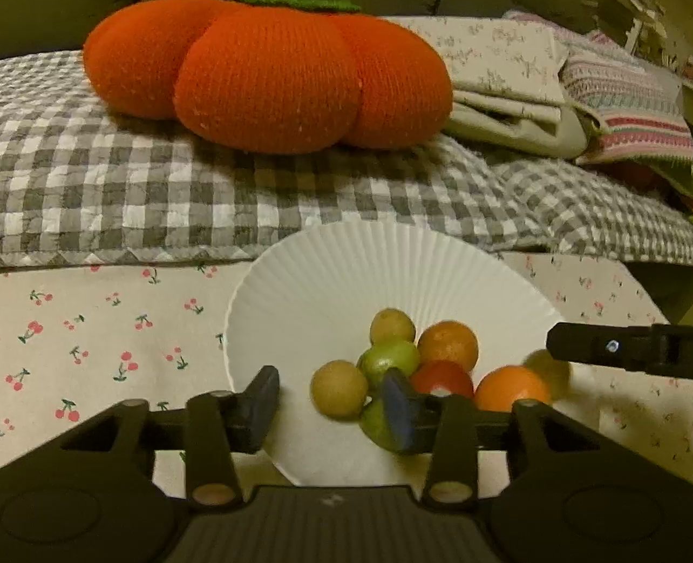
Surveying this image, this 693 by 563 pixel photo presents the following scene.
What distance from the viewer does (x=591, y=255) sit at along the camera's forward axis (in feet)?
1.27

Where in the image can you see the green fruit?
[548, 372]

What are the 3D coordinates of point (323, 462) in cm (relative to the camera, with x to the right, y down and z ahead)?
(-0.9, 7.5, 15.5)

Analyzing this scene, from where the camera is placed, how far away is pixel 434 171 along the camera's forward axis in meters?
0.36

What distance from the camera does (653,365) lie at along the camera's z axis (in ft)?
0.42

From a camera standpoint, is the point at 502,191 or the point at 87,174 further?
the point at 502,191

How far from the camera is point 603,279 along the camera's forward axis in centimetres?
36.2

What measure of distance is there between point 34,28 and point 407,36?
0.69 meters

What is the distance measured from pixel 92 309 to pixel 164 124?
0.529ft

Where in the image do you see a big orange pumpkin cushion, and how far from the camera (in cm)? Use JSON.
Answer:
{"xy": [267, 75], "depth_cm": 23.1}

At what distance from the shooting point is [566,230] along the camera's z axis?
405 millimetres

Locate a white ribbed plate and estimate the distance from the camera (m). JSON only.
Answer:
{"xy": [316, 286], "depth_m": 0.240}

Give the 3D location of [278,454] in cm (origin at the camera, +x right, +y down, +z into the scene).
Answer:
(-2.6, 6.7, 14.4)

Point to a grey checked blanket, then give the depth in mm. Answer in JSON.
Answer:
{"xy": [67, 178], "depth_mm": 227}

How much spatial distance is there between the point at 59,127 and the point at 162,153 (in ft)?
0.33

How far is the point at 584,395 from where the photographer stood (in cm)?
20.1

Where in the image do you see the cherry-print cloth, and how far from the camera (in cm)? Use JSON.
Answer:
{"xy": [40, 351], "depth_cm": 18.2}

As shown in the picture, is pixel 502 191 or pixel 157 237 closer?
pixel 157 237

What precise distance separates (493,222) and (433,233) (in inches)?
3.82

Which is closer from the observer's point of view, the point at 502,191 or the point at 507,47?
the point at 502,191

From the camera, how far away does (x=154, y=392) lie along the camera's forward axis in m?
0.18

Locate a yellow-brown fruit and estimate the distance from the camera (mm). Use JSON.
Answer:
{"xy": [338, 388], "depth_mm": 180}

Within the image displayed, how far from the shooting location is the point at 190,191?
260 millimetres
